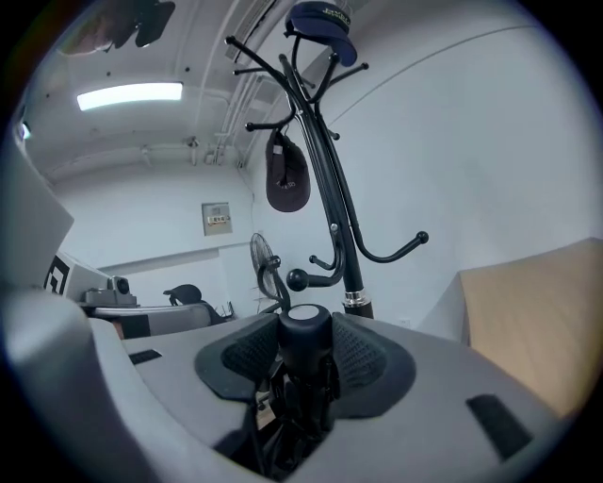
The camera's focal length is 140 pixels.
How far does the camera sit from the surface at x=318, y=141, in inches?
9.3 inches
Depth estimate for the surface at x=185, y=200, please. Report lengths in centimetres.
194.5 centimetres
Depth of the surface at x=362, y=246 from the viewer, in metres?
0.232 metres
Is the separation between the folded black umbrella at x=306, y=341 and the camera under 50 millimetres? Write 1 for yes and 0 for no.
0
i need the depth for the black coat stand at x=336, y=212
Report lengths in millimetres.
229 millimetres
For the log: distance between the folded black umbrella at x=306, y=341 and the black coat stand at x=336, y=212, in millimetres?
190 millimetres
